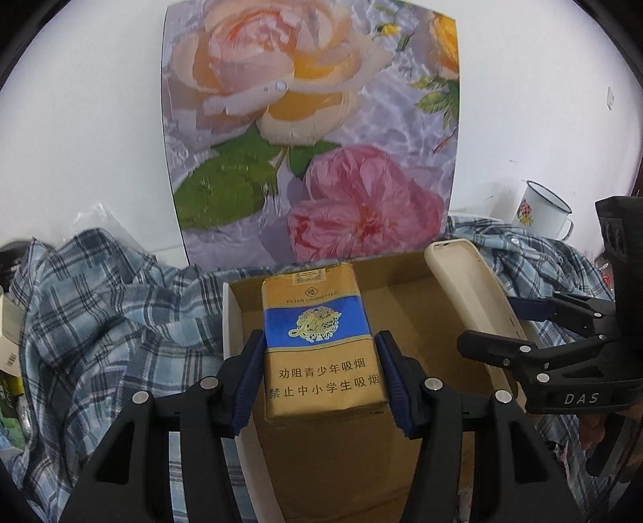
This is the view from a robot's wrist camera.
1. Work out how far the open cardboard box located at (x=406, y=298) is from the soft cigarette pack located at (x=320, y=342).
The distance from the open cardboard box located at (x=406, y=298) to the soft cigarette pack located at (x=320, y=342) is 0.137 m.
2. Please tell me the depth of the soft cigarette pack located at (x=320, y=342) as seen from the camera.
The distance from the camera to the soft cigarette pack located at (x=320, y=342) is 0.109 m.
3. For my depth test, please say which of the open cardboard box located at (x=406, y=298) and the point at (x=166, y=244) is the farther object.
From the camera's viewpoint, the farther of the open cardboard box located at (x=406, y=298) and the point at (x=166, y=244) is the point at (x=166, y=244).
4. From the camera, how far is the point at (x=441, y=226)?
The estimated depth of the point at (x=441, y=226) from the camera is 0.266 m.
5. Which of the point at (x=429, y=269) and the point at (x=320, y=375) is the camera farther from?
Of the point at (x=429, y=269) and the point at (x=320, y=375), the one sitting further away is the point at (x=429, y=269).
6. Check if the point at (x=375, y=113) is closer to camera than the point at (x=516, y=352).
no
